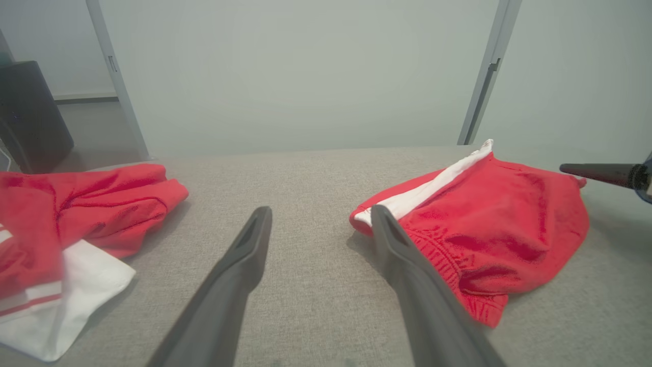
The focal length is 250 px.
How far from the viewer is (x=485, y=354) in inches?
1.99

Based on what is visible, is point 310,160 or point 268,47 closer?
point 310,160

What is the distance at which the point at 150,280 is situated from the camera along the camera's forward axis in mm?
202

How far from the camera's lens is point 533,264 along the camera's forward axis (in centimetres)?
21.1

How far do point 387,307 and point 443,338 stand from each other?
146mm

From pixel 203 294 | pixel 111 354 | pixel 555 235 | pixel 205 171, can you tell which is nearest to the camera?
pixel 203 294

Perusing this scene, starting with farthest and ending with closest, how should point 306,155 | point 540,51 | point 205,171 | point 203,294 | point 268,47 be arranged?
1. point 540,51
2. point 268,47
3. point 306,155
4. point 205,171
5. point 203,294

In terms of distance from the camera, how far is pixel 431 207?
0.22 metres

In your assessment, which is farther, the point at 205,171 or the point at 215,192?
the point at 205,171

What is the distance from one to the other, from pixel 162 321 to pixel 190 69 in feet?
2.05

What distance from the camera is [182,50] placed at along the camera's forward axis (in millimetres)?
581

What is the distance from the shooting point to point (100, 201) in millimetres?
221

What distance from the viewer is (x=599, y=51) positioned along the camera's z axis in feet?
2.36

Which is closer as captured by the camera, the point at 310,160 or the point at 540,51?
the point at 310,160

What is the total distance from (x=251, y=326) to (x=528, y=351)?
0.639ft

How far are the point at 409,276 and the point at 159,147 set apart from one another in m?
0.81

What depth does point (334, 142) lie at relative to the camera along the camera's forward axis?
2.514 ft

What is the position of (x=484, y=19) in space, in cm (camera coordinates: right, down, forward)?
(41.5, -45.7, 63.6)

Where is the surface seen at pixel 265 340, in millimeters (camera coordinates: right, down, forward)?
(-41, 100, 169)

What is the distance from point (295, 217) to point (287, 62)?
50.9 centimetres

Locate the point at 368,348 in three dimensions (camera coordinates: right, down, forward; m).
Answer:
(0.029, 0.104, 0.167)

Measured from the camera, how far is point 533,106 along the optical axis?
79.5 centimetres
